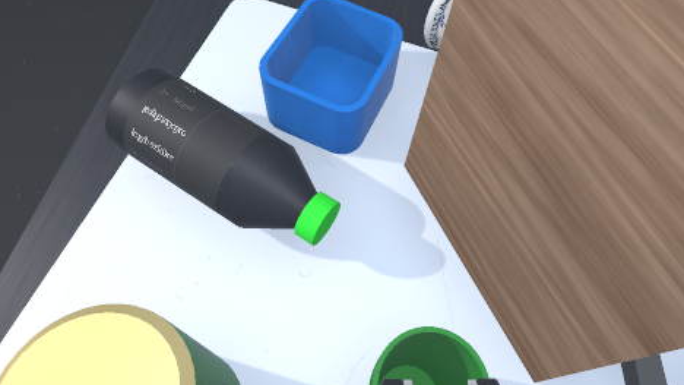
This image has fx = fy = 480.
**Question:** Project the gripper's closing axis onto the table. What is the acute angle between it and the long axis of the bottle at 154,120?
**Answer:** 32 deg.

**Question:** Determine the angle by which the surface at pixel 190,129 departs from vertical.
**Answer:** 80 deg.

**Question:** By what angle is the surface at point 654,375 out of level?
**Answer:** 0 deg.

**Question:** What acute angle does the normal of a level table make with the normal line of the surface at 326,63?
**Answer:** 0 deg.

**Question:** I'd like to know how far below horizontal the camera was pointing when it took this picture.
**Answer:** 65 deg.

